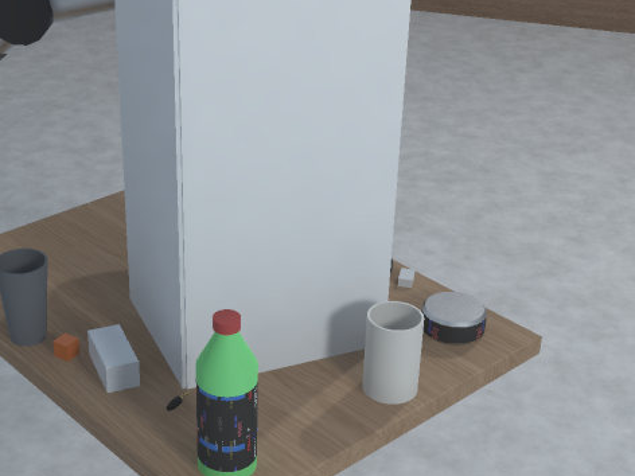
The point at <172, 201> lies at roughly 131 centimeters from the camera.
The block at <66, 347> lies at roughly 145 centimeters from the camera.
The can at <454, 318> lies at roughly 152 centimeters from the camera.
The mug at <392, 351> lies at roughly 138 centimeters from the camera.
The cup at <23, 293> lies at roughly 144 centimeters from the camera.
